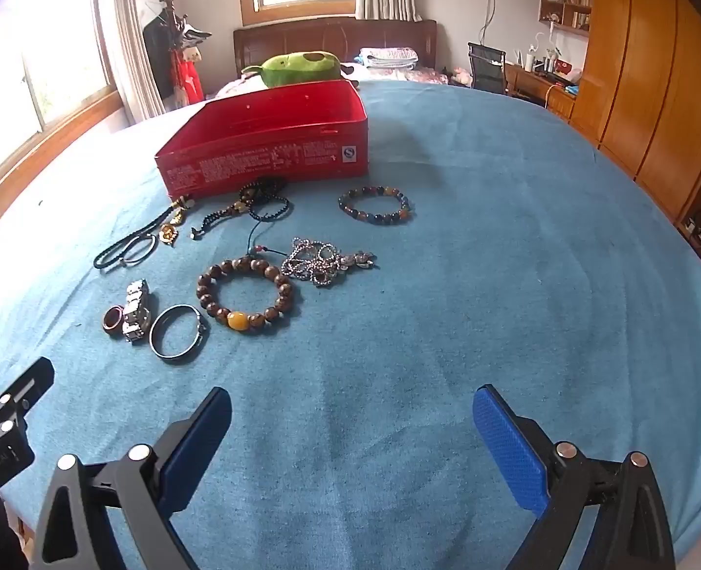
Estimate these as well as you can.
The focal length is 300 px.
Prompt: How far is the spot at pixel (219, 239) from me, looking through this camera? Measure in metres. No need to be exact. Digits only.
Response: 0.26

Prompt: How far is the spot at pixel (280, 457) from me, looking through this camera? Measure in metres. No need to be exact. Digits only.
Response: 0.15

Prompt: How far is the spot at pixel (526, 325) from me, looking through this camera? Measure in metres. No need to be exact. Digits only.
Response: 0.20

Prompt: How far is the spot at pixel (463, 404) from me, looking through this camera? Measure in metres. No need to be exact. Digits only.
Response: 0.17

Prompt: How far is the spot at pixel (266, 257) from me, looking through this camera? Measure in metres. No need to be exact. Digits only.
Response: 0.25

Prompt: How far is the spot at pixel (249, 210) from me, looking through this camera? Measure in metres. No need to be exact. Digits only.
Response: 0.29

